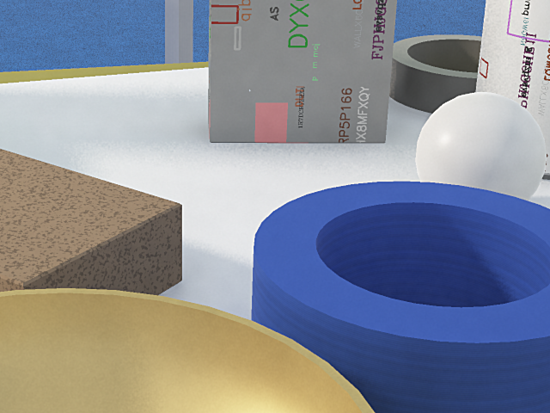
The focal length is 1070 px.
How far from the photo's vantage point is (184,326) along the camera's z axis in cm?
30.9

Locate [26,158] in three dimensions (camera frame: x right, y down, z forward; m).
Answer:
(-0.103, -0.020, 0.442)

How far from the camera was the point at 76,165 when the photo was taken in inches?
20.81

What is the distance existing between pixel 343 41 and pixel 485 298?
0.681 feet

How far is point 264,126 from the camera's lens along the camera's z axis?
1.848ft

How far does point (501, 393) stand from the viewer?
0.30m

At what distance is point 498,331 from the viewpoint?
296 mm

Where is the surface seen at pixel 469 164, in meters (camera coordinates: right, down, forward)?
(0.082, -0.017, 0.452)

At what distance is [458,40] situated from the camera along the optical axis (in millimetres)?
688

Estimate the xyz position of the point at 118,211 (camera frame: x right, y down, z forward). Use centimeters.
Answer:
(-5.8, 0.2, 39.6)

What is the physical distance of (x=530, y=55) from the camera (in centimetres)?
51.0

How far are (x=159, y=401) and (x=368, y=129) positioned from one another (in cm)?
29.1

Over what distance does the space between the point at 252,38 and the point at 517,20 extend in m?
0.13

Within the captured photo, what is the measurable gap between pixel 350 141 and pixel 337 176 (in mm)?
49

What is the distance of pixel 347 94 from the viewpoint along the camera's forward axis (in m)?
0.56

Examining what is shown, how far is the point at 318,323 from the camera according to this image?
30.4 centimetres
